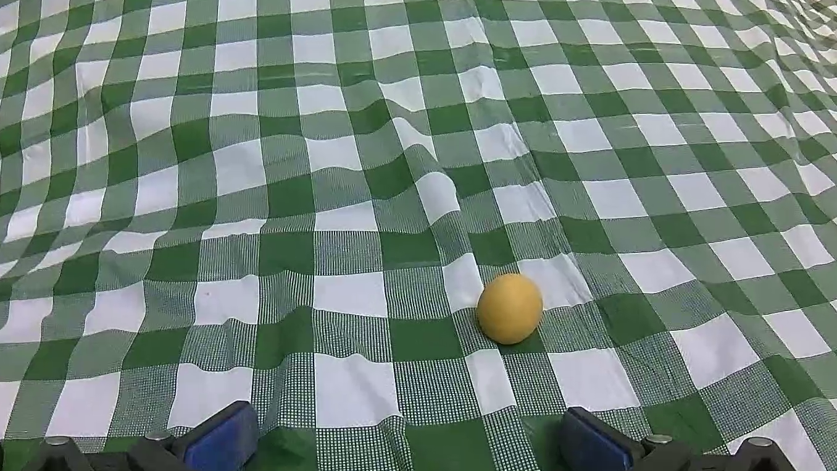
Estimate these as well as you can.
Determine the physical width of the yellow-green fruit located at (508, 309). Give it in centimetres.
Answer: I'd say 2.3 cm.
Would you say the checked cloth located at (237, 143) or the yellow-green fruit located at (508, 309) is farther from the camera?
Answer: The checked cloth is further.
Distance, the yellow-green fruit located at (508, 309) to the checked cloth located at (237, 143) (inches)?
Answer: Looks like 7.6 in.
